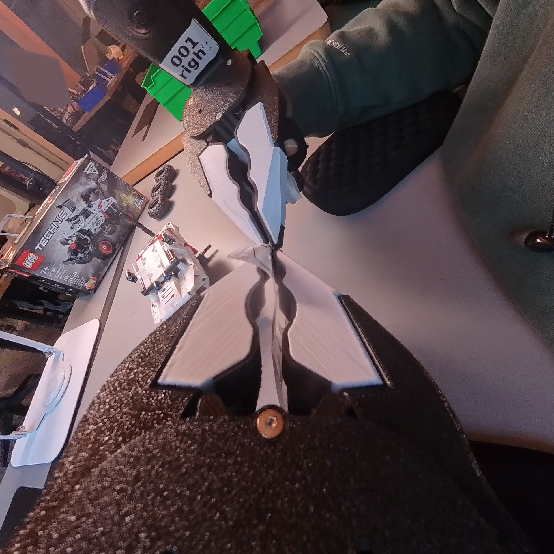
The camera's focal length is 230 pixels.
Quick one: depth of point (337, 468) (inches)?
About 1.8 in.
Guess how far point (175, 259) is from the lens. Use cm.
About 25.8 cm.
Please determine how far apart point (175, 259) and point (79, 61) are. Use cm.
About 479.7 cm.
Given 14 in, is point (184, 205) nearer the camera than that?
No.
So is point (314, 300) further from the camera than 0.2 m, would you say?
No.
